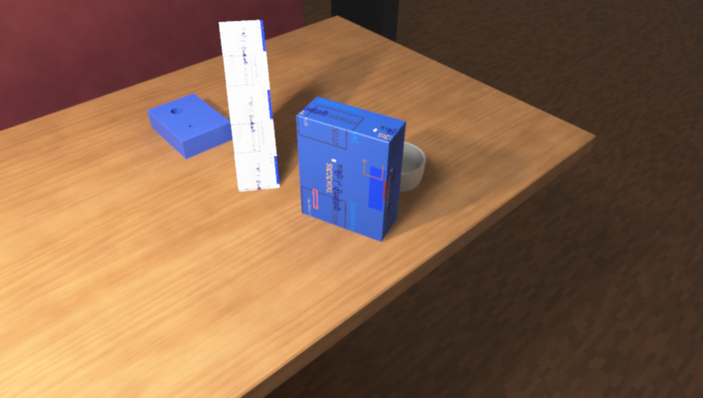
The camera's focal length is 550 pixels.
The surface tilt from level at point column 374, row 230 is 90°.
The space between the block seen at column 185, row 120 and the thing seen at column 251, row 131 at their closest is 15 millimeters.
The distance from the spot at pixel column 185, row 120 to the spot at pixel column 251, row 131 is 132 millimeters.
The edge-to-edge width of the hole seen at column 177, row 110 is 17 millimeters.
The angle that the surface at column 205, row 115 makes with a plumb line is 90°.
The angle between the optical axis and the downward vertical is 49°.
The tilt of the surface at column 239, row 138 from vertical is 30°.
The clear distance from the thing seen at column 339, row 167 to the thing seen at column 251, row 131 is 49 millimeters.
